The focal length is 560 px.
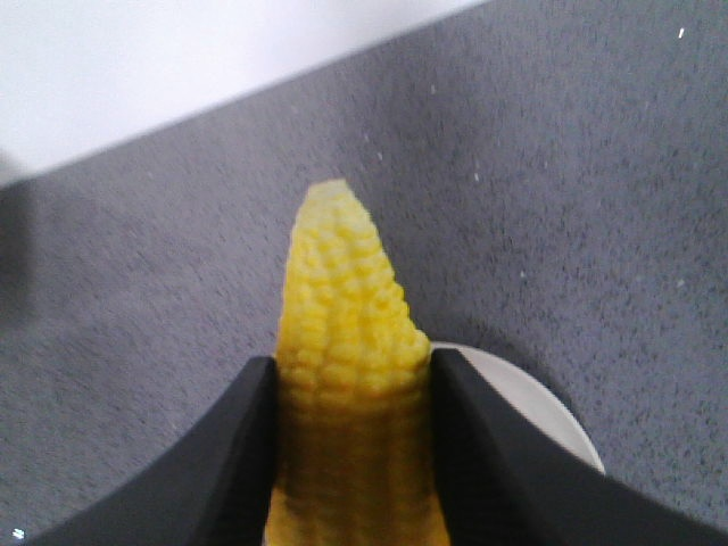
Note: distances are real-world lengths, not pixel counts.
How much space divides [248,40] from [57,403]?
0.338m

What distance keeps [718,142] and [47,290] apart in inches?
21.46

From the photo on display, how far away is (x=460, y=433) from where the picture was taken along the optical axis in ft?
0.306

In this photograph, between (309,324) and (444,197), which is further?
(444,197)

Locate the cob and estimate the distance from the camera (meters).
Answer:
(347, 331), 0.103 meters

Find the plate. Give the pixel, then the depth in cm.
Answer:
[536, 397], 34.0 cm

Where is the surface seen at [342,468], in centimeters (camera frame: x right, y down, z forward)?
(-0.1, 3.9, 10.1)

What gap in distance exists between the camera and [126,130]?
53.2 centimetres

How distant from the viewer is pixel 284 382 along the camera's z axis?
0.107m

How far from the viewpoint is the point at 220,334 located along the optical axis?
1.448 ft

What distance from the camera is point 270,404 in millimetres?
102

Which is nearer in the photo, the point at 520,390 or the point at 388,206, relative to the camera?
the point at 520,390

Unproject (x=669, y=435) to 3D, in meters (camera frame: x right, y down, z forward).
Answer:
(0.186, 0.108, 0.329)

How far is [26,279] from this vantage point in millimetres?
521

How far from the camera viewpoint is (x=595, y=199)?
38.5 cm

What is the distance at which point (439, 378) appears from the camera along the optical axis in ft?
0.346

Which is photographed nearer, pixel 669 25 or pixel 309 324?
pixel 309 324

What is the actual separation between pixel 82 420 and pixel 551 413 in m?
0.359

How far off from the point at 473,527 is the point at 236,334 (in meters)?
0.367
